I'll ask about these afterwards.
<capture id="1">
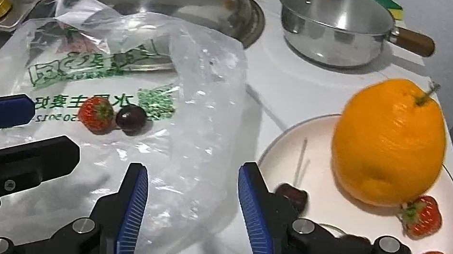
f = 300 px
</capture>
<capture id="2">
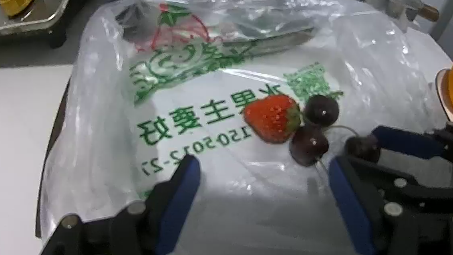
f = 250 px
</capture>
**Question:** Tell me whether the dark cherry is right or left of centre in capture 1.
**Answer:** left

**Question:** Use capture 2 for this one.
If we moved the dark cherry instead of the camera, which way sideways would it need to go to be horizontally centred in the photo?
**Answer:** left

